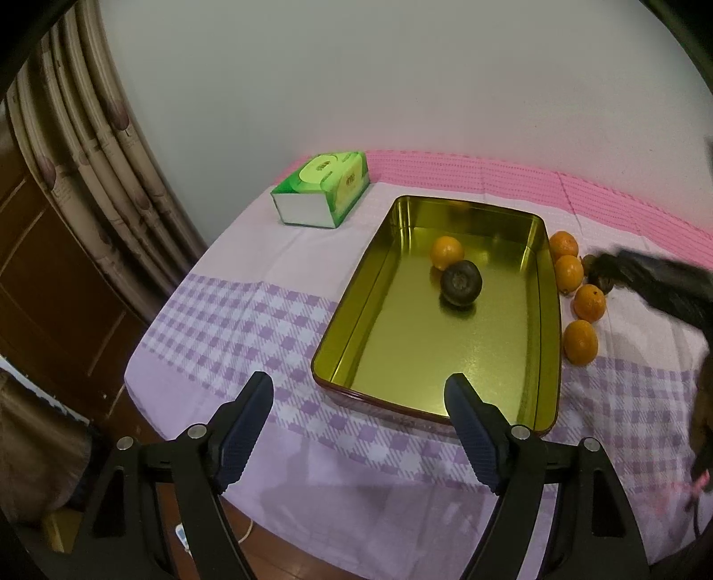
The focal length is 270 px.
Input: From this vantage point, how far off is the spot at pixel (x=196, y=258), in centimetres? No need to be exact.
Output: 102 centimetres
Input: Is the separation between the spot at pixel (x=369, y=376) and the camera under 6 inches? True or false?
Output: false
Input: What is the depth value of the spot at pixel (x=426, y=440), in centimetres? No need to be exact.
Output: 18 centimetres
